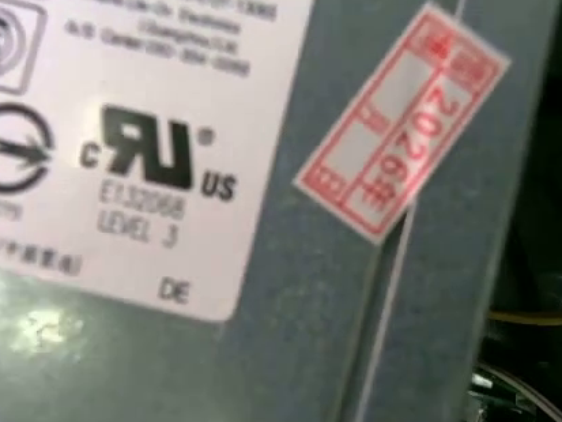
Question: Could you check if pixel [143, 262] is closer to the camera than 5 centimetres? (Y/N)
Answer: Y

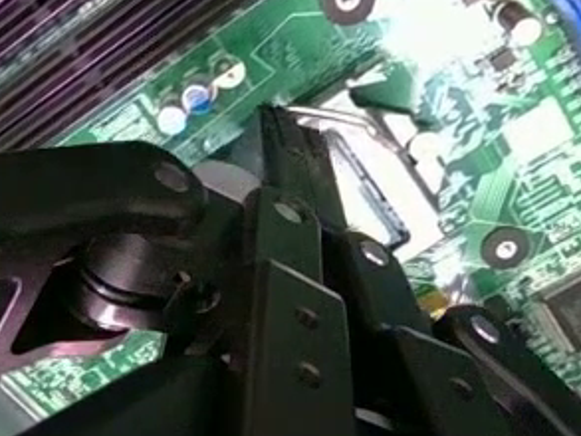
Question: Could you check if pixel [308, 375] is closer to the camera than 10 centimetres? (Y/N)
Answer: Y

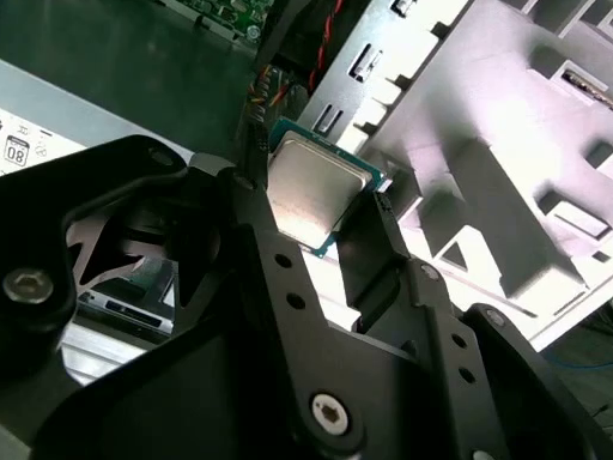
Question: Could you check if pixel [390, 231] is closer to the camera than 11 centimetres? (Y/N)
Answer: N

